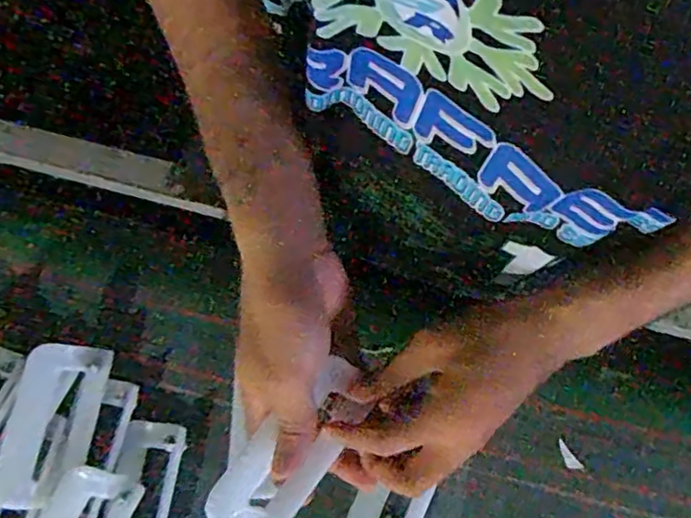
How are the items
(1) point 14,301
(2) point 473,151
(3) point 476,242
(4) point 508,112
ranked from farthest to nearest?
(1) point 14,301 → (3) point 476,242 → (2) point 473,151 → (4) point 508,112

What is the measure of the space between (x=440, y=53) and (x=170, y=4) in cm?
18.4

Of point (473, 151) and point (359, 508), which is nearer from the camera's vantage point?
point (473, 151)

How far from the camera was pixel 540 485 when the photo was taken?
49.4 centimetres

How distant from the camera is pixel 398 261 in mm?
398

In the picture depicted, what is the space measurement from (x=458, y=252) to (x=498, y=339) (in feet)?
0.194

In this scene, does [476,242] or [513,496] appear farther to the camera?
[513,496]

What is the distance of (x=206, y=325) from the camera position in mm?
550

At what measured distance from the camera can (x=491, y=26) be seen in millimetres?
250

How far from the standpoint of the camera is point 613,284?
36.1cm

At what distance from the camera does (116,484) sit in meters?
0.511

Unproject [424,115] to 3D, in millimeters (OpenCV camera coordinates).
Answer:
(41, -73, 319)

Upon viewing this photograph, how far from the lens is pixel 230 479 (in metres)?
0.402

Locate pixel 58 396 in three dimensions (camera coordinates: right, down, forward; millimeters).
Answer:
(-217, 105, 522)

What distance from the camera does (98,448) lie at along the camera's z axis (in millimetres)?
519

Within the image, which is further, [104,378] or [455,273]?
[104,378]

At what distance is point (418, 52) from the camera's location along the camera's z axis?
291 mm

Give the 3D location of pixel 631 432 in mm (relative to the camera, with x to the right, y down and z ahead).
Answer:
(237, 144, 499)

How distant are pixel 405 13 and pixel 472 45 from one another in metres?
0.033

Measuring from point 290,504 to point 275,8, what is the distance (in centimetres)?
29.3

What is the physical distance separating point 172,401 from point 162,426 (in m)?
0.020

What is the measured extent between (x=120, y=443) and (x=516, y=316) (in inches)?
12.94

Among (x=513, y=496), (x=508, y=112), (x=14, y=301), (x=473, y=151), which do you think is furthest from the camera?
(x=14, y=301)
